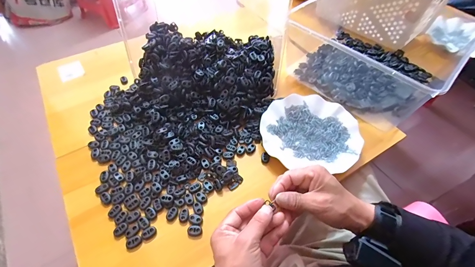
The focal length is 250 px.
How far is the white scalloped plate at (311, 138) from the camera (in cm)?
47.4
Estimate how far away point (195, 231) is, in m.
0.365
